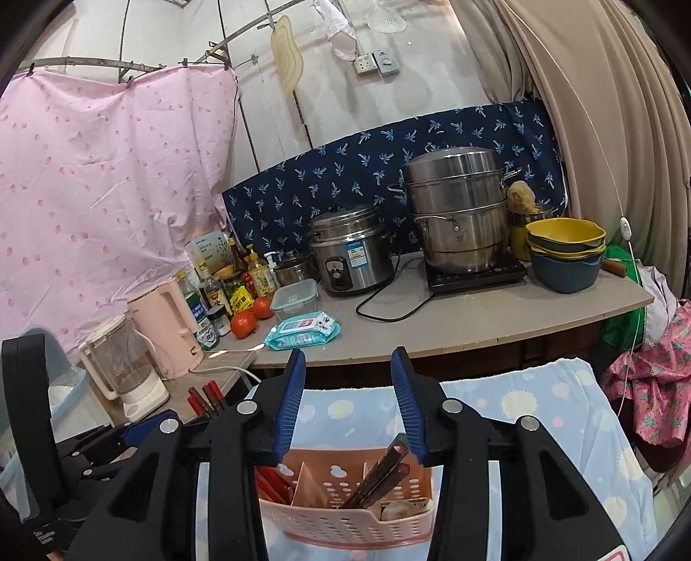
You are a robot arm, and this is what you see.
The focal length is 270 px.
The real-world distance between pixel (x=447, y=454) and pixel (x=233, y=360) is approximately 64.8cm.
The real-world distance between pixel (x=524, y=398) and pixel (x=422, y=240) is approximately 50.4cm.
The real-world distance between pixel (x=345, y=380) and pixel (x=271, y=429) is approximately 54.9cm.
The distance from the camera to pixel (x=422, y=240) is 72.4cm.
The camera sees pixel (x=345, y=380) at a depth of 59.6cm.
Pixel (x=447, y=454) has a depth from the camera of 6.3cm.
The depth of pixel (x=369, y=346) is 57.5cm.
